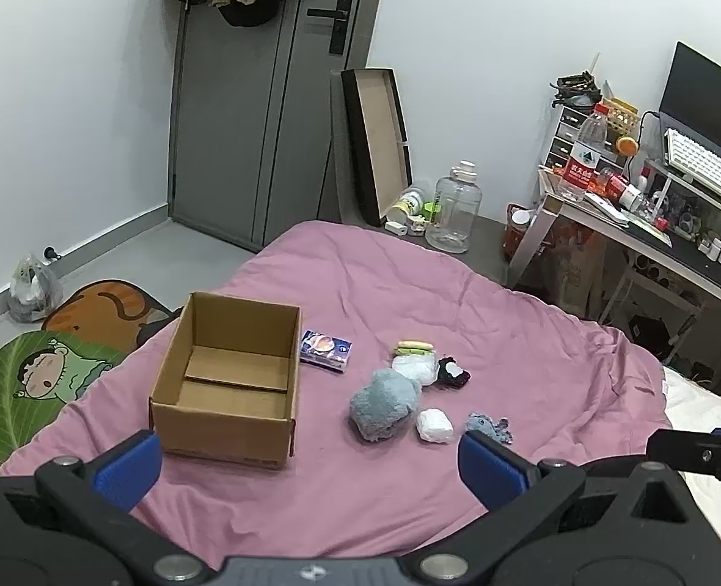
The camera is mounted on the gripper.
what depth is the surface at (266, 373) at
About 61.1 cm from the camera.
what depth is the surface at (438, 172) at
About 143.0 cm from the camera.
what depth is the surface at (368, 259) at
About 92.9 cm from the camera.
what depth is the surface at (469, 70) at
About 124.2 cm from the camera.
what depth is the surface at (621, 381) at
About 76.1 cm from the camera.
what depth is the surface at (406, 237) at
About 117.8 cm from the camera.
